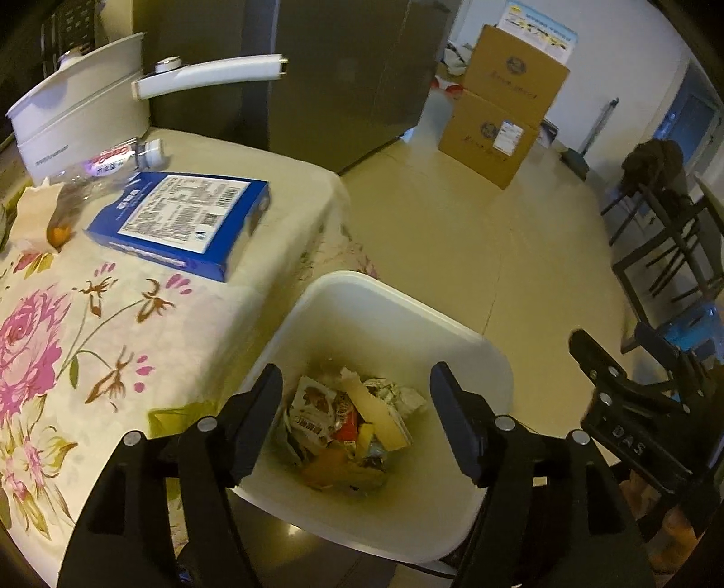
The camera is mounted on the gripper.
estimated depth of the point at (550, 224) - 35.8 in.
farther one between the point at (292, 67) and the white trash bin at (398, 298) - The point at (292, 67).
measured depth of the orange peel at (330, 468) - 12.8 in.
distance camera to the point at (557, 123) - 57.1 in.
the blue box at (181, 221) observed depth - 6.7 in.
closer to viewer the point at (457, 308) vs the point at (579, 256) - The point at (457, 308).
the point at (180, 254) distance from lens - 6.4 in.
